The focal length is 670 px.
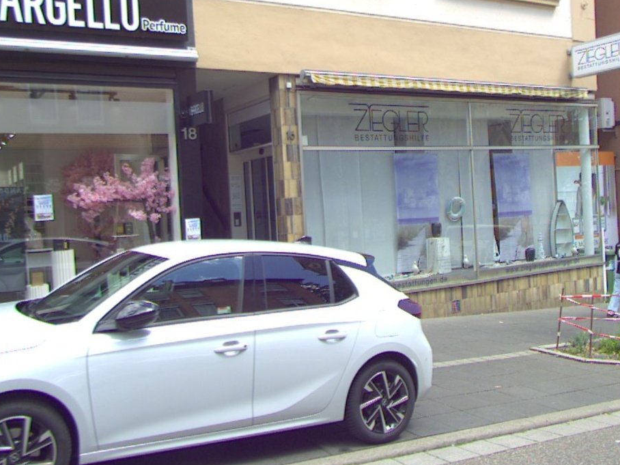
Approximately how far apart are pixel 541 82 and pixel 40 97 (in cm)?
877

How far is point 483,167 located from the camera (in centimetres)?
1295

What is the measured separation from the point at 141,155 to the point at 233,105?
2.45 m

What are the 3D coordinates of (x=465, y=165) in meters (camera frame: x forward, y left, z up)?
(11.81, -2.72, 1.13)

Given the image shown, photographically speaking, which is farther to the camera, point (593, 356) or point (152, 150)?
point (152, 150)

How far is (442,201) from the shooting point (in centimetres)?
1238

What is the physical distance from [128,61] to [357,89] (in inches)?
143

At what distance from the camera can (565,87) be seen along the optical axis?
511 inches

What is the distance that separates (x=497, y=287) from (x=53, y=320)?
9.76 m

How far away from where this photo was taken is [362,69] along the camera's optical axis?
409 inches

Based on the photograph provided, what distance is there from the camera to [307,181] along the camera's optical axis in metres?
10.9

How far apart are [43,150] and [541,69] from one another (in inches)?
372

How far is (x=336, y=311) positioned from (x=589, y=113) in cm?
1071

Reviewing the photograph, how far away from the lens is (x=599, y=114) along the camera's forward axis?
51.0ft

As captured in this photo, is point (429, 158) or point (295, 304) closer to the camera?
point (295, 304)

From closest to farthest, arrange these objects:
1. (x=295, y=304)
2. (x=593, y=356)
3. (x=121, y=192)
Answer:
1. (x=295, y=304)
2. (x=593, y=356)
3. (x=121, y=192)

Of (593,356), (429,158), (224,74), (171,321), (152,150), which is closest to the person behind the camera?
(171,321)

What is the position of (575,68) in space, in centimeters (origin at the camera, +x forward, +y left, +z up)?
(1293, -508, 303)

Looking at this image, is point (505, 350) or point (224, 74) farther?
point (224, 74)

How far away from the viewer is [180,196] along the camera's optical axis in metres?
9.20

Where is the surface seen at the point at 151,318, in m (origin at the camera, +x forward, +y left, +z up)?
(4.07, 0.96, -0.50)

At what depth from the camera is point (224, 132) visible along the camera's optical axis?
11529 mm

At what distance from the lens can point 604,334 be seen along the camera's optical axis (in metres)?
8.57
